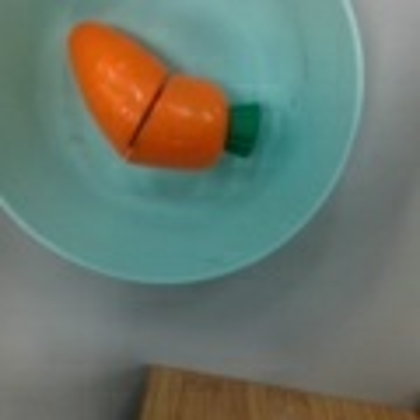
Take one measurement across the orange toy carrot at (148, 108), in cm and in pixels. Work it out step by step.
True span: about 6.0 cm
Opposite edges: (75, 69), (223, 149)
Span in the image = sqrt((223 - 75)^2 + (149 - 69)^2) = 168 px
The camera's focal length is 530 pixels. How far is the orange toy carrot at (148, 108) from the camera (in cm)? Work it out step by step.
Distance from the camera = focal length * true span / span in the image = 530 * 6.0 / 168 = 18.9 cm
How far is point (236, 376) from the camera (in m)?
0.262
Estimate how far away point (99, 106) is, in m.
0.189
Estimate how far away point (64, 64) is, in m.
0.207
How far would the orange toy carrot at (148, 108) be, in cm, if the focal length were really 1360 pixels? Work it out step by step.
Distance from the camera = focal length * true span / span in the image = 1360 * 6.0 / 168 = 48.6 cm
